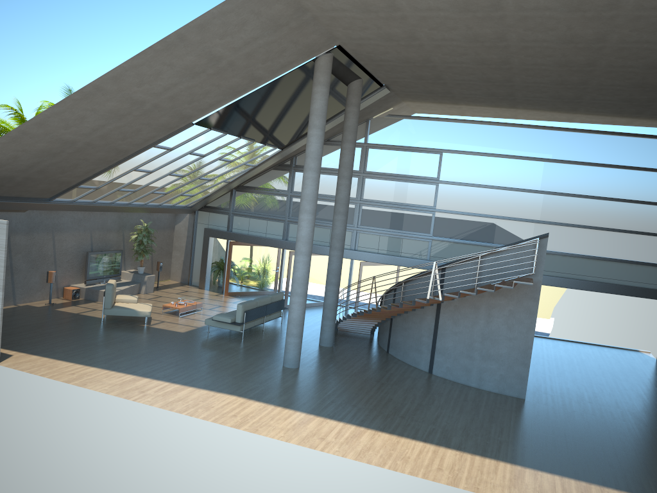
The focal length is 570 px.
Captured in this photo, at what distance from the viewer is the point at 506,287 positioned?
36.8 ft

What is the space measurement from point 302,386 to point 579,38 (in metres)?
8.32

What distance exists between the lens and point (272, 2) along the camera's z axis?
9488 millimetres

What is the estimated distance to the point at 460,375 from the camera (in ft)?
42.5

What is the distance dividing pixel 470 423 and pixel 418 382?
7.38 ft

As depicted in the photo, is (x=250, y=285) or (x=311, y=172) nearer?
(x=311, y=172)

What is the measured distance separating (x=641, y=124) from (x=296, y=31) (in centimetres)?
1206

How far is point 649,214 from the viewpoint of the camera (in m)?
16.7

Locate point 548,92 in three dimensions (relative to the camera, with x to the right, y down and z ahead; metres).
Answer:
(5.58, -3.90, 14.44)

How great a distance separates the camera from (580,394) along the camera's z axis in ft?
43.2

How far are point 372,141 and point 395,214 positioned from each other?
2.48 metres

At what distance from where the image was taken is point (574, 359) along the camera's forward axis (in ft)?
54.5

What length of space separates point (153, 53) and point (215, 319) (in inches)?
281

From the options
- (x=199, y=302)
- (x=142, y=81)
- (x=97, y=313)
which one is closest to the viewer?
(x=142, y=81)

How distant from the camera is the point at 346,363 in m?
13.6

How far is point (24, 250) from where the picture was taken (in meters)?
15.7

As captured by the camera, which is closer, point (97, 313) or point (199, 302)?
point (97, 313)

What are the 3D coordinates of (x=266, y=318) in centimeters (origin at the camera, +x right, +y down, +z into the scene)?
(-175, 202, 1609)

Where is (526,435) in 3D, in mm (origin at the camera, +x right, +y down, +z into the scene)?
(3573, 3411, 10272)

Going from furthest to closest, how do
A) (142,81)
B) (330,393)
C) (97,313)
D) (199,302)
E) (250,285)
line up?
1. (250,285)
2. (199,302)
3. (97,313)
4. (330,393)
5. (142,81)

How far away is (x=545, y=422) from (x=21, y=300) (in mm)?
13770

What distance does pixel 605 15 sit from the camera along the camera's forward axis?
8818 millimetres

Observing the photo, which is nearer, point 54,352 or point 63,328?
point 54,352
